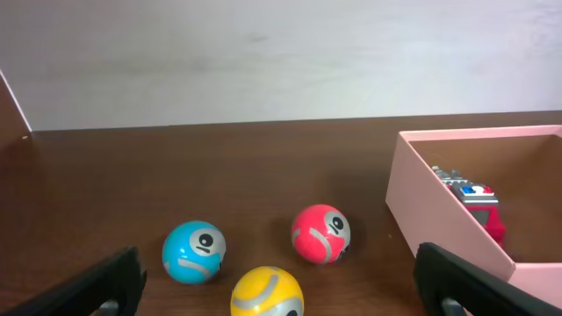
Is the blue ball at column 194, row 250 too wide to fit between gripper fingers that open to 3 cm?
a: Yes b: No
a

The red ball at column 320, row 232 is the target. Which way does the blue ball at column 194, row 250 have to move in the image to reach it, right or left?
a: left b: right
b

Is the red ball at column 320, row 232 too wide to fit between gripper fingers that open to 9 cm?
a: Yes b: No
b

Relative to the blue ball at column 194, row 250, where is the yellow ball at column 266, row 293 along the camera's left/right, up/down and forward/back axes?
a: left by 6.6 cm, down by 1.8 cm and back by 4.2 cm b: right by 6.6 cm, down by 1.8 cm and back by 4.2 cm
b

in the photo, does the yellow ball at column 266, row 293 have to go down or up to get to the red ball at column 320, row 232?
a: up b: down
a

